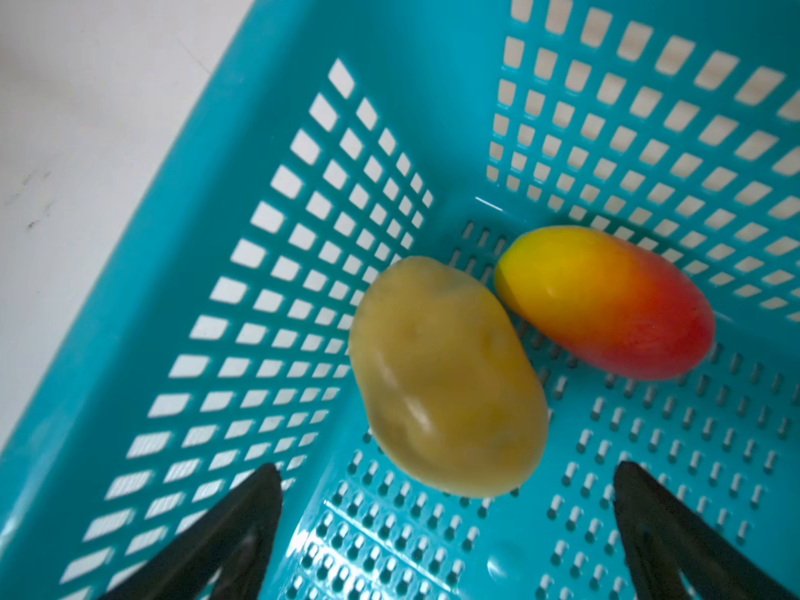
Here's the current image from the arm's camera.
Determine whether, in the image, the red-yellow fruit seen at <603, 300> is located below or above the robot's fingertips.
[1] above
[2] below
1

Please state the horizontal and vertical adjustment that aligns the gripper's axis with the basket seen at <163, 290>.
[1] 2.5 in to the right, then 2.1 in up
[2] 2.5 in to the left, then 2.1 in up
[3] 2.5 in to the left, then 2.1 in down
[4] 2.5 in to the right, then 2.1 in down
2

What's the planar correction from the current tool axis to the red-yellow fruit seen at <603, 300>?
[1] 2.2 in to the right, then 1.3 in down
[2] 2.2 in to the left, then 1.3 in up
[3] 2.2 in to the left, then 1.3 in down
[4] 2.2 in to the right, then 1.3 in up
4

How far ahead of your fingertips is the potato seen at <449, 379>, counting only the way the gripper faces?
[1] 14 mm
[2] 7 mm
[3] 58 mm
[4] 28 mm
4

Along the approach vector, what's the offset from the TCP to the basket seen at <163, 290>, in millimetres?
8 mm

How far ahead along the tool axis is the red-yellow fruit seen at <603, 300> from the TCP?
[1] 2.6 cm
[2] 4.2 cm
2

